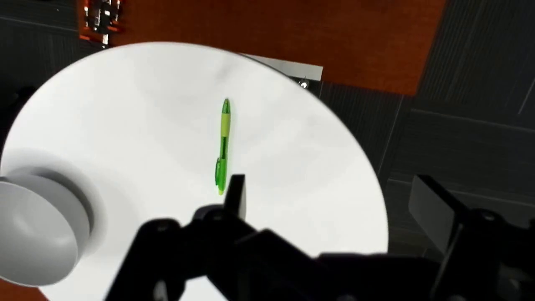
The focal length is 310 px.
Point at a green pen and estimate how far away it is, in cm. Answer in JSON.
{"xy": [225, 113], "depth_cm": 39.5}
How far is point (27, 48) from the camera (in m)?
1.204
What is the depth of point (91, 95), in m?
0.400
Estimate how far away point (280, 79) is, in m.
0.376
